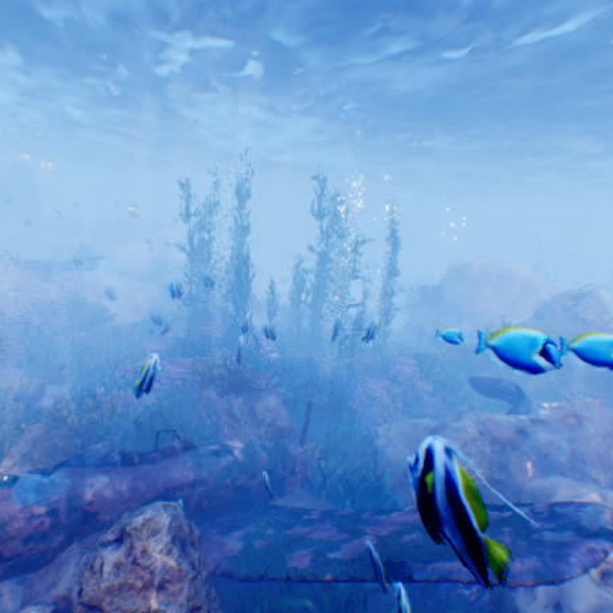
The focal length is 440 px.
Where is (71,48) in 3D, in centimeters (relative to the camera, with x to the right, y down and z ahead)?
(-990, -1072, 1838)

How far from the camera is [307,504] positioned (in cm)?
922

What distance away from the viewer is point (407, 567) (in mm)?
4963

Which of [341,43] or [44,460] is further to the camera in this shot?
[341,43]

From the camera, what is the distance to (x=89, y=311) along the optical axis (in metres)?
21.3

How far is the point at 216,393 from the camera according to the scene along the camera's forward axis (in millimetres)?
12232

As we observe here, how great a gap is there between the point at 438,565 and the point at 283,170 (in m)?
43.1

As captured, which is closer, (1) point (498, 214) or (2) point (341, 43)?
(2) point (341, 43)

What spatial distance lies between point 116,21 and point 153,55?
282cm

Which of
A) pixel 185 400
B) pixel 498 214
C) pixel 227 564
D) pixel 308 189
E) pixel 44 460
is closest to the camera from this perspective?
pixel 227 564

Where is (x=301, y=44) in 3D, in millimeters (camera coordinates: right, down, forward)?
(-282, -9644, 17067)

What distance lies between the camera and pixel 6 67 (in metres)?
20.9

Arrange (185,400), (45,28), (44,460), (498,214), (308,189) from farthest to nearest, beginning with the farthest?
1. (498,214)
2. (308,189)
3. (45,28)
4. (185,400)
5. (44,460)

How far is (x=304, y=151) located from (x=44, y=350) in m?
25.7

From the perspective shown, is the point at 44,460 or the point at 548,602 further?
the point at 44,460

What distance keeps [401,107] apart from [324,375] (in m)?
14.6

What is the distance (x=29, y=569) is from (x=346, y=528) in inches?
179

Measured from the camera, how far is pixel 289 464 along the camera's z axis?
9562 mm

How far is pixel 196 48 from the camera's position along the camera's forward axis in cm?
1783

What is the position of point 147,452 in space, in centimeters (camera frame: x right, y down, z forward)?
(-298, 273, 774)

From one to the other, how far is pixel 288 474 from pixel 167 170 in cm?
4714

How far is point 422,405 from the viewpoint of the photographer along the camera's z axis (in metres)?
16.3

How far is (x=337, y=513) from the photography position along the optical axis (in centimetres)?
743
